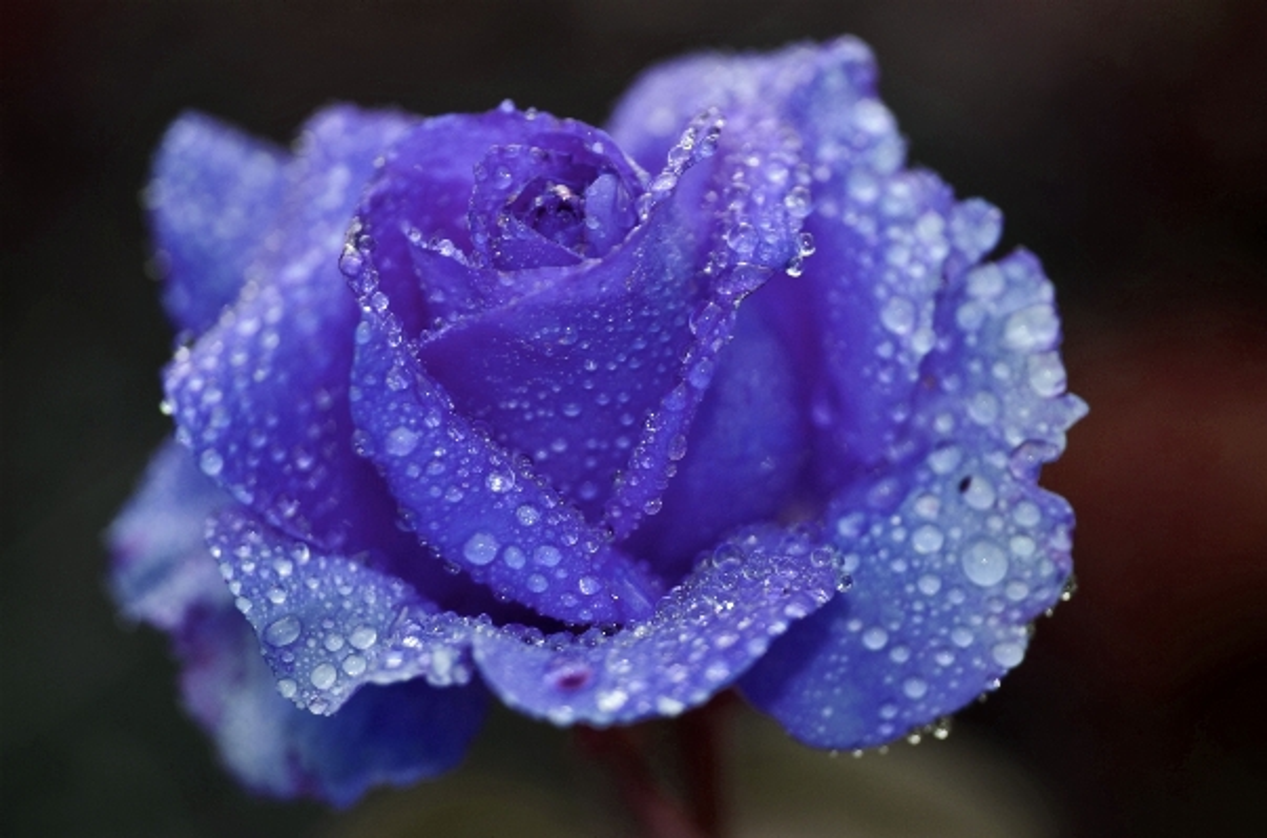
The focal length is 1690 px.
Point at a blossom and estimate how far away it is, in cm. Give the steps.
Position in the image: (591, 425)
Edge pixels: (154, 467), (1062, 383)
Size in the image = √((1062 - 154)² + (467 - 383)²) = 912 px
Actual size ≈ 7.3 cm
Distance from the camera = focal length × actual size / size in the image = 1690 × 7.3 / 912 = 13.5 cm
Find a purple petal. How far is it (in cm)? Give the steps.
Position in the image: (942, 532)
Edge pixels: (849, 746), (1047, 284)
Size in the image = √((1047 - 849)² + (746 - 284)²) = 503 px
Actual size ≈ 4.0 cm
Distance from the camera = focal length × actual size / size in the image = 1690 × 4.0 / 503 = 13.4 cm
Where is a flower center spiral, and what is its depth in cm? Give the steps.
Position in the image: (551, 202)
Edge pixels: (469, 219), (641, 187)
Size in the image = √((641 - 469)² + (219 - 187)²) = 175 px
Actual size ≈ 1.3 cm
Distance from the camera = focal length × actual size / size in the image = 1690 × 1.3 / 175 = 12.6 cm
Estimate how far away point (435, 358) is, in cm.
13.0
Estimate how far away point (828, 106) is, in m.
0.146
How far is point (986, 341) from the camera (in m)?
0.140
